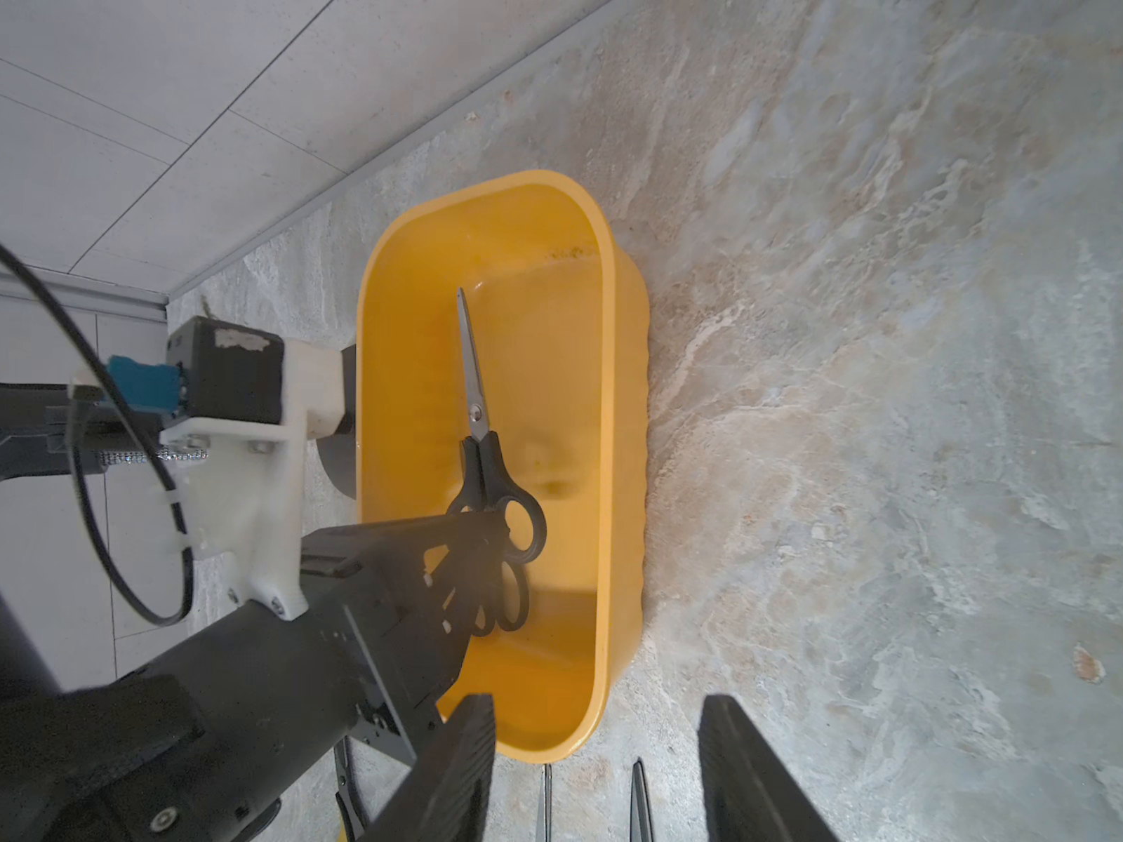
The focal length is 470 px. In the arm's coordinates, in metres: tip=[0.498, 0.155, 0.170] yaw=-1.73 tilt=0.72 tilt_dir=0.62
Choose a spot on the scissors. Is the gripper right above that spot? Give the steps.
Scissors: at (491, 489)
Going straight down, the gripper lands at: (765, 568)
Error right in the picture ≈ -0.122 m
Error up in the picture ≈ 0.032 m
Picture right, in the arm's axes = (cos(yaw), sin(yaw)) = (cos(-1.73), sin(-1.73)) = (-0.159, -0.987)
Picture up, in the arm's axes = (-sin(yaw), cos(yaw)) = (0.987, -0.159)
Move = error right × picture right + error up × picture up = -0.122 × (-0.159, -0.987) + 0.032 × (0.987, -0.159) = (0.051, 0.115) m
Target = tip + move = (0.498, 0.155) + (0.051, 0.115) = (0.549, 0.270) m
Distance to move = √(0.051² + 0.115²) = 0.126 m
Lined up (within 0.02 m)? 0.126 ≥ 0.02, so no
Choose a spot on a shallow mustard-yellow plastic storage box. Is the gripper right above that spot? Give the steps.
Shallow mustard-yellow plastic storage box: at (514, 241)
Going straight down, the gripper lands at: (765, 568)
Error right in the picture ≈ -0.129 m
Error up in the picture ≈ 0.162 m
Picture right, in the arm's axes = (cos(yaw), sin(yaw)) = (cos(-1.73), sin(-1.73)) = (-0.159, -0.987)
Picture up, in the arm's axes = (-sin(yaw), cos(yaw)) = (0.987, -0.159)
Move = error right × picture right + error up × picture up = -0.129 × (-0.159, -0.987) + 0.162 × (0.987, -0.159) = (0.180, 0.102) m
Target = tip + move = (0.498, 0.155) + (0.180, 0.102) = (0.678, 0.257) m
Distance to move = √(0.180² + 0.102²) = 0.207 m
Lined up (within 0.02 m)? 0.207 ≥ 0.02, so no
